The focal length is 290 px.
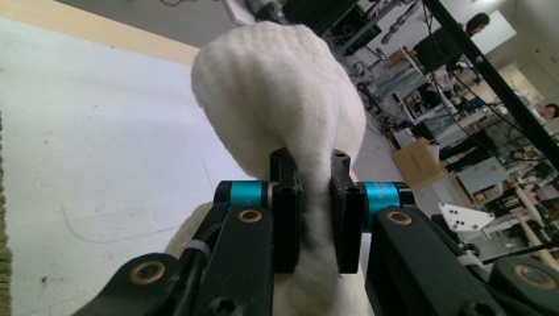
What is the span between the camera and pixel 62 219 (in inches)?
8.50

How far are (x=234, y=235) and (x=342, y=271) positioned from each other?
37 mm

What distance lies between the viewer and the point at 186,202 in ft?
0.983

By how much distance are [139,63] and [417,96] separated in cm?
435.2

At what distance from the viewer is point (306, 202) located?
0.297 feet

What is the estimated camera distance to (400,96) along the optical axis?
12.581 feet

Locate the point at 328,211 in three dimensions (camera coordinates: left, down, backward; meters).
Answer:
(-0.015, 0.017, -0.090)

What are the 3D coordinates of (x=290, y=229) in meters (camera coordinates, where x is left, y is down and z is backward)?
(-0.003, 0.020, -0.081)

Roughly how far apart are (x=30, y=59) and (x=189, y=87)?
0.169 metres

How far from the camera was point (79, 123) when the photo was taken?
0.264 meters

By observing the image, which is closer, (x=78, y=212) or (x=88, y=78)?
(x=78, y=212)

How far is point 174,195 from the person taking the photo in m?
0.294

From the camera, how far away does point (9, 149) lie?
0.708ft

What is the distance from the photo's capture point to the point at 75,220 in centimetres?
22.1

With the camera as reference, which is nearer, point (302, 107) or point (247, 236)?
point (247, 236)

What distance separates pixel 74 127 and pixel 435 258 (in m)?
0.301

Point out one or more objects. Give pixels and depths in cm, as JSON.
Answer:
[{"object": "towel", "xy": [284, 99], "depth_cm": 9.8}]

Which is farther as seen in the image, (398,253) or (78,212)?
(78,212)
